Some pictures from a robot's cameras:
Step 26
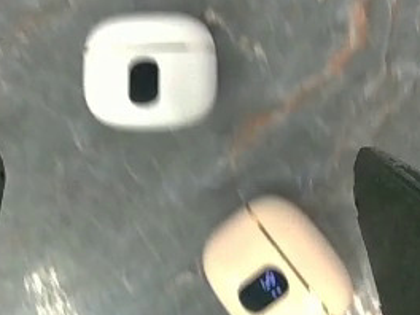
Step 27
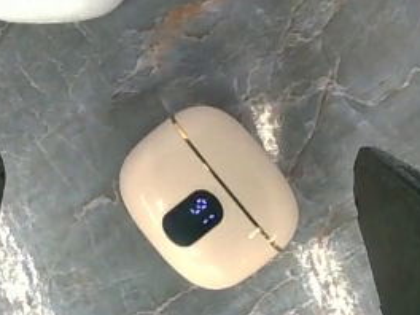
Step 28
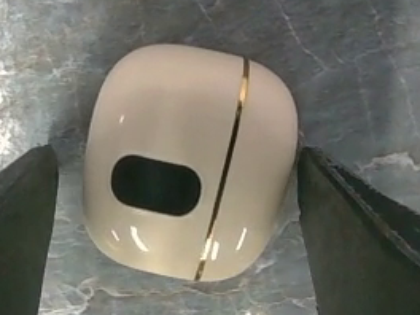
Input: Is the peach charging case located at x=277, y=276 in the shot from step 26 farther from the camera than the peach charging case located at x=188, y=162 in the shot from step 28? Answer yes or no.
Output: Yes
